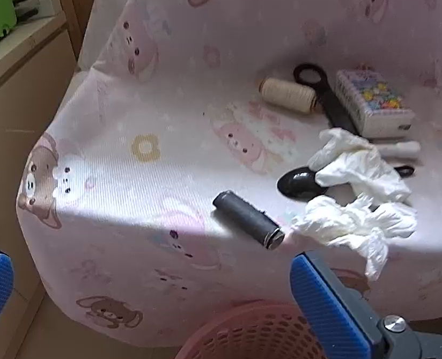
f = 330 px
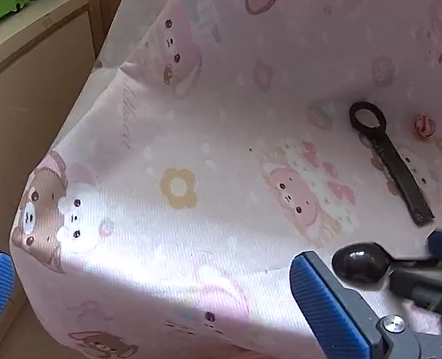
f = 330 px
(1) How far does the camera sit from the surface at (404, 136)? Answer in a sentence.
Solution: The distance between the camera and the surface at (404, 136) comes out to 28.1 cm.
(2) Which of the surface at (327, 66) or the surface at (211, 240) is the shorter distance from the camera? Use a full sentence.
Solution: When the surface at (327, 66) and the surface at (211, 240) are compared by distance to the camera, the closer is the surface at (211, 240).
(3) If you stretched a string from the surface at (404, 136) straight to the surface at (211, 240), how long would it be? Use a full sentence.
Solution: In the real scene, the surface at (404, 136) and the surface at (211, 240) are separated by 21.8 cm, point to point.
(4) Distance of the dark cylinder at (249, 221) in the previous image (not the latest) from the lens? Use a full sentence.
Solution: Judging by eye, the dark cylinder at (249, 221) in the previous image (not the latest) is 19.9 cm from the camera.
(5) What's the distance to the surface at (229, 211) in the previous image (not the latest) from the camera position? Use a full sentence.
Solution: The distance between the camera and the surface at (229, 211) in the previous image (not the latest) comes out to 20.7 cm.
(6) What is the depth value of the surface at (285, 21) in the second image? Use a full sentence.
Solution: The distance from the camera to the surface at (285, 21) in the second image is 26.7 cm.
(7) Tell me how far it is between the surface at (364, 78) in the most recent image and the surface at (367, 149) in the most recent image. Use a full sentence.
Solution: The distance from the surface at (364, 78) in the most recent image to the surface at (367, 149) in the most recent image is 6.5 cm.
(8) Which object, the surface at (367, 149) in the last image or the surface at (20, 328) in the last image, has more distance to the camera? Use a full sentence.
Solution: Between the surface at (367, 149) in the last image and the surface at (20, 328) in the last image, the more distant from the lens is the surface at (20, 328) in the last image.
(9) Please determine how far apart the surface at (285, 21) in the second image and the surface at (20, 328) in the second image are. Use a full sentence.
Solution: The distance from the surface at (285, 21) in the second image to the surface at (20, 328) in the second image is 64.2 cm.
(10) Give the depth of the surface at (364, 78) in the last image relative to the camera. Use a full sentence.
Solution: The surface at (364, 78) in the last image appears at a camera distance of 27.1 cm.
